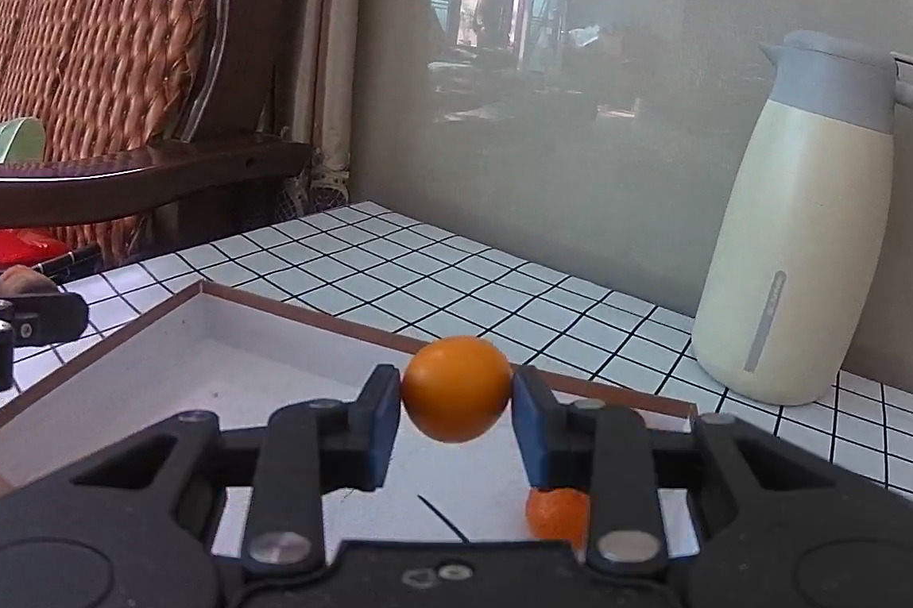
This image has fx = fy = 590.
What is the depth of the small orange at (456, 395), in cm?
14.5
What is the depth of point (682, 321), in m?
0.52
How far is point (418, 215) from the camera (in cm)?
74.5
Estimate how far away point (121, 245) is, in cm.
67.3
